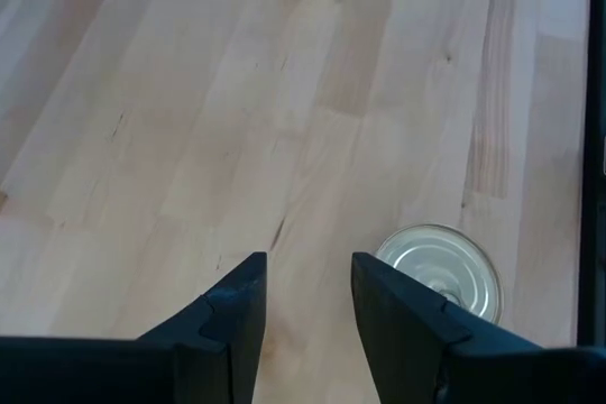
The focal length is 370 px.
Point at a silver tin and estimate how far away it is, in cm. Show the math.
Position in the image: (428, 250)
Edge pixels: (397, 232), (502, 293)
Size in the image = sqrt((502 - 397)^2 + (293 - 232)^2) = 121 px
Physical size: about 7.5 cm
Depth = focal length * physical size / size in the image = 370 * 7.5 / 121 = 22.9 cm
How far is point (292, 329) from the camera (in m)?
0.265
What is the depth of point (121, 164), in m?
0.308
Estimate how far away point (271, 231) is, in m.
0.288
